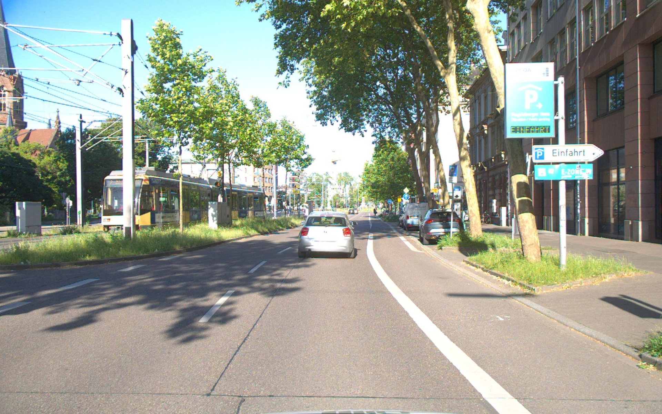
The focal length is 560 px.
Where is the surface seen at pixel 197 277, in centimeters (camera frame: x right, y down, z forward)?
(-303, 153, 1210)

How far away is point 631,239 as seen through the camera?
2234 cm

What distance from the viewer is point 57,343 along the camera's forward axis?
6193 mm

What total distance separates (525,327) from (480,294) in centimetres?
284

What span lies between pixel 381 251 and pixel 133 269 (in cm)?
968

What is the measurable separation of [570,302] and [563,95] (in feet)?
83.2

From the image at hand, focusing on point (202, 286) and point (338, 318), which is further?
point (202, 286)

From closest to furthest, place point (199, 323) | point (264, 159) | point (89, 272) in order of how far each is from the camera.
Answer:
point (199, 323) → point (89, 272) → point (264, 159)

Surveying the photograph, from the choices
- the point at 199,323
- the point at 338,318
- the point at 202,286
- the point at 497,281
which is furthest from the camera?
the point at 497,281

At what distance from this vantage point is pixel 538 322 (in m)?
7.76

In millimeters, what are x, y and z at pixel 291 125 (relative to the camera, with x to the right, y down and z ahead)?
(-4037, -6731, 50049)

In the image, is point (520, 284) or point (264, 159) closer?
point (520, 284)

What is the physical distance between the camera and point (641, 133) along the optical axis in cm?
2160

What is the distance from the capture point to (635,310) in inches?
323

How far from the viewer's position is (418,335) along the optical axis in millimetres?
6804

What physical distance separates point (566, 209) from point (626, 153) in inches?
379

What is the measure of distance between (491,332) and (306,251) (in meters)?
9.94

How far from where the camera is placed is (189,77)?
75.4 feet

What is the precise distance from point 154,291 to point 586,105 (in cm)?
2383

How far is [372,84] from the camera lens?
38.7m

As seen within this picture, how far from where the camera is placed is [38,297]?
9311 millimetres

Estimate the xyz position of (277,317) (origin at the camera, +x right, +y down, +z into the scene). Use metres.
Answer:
(-0.82, 1.51, 7.75)
